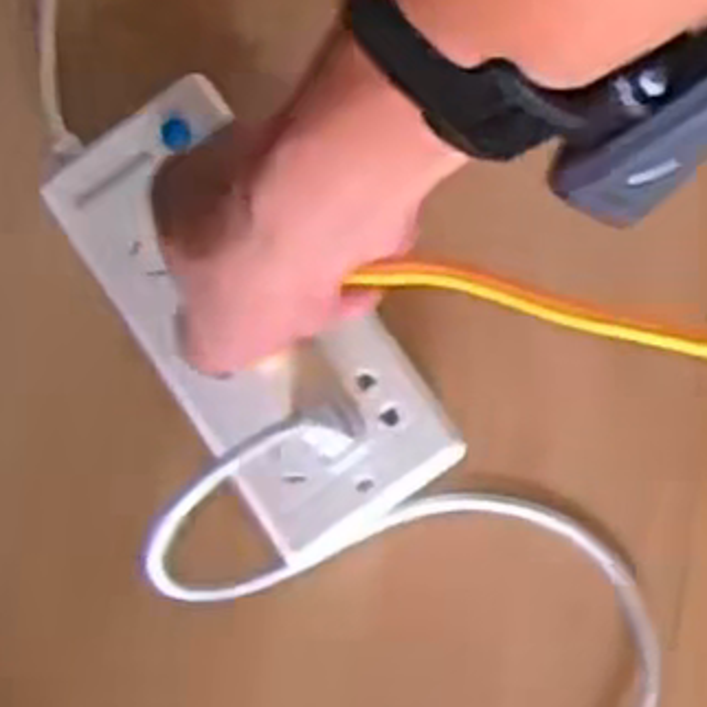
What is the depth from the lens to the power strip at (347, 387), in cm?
61.3
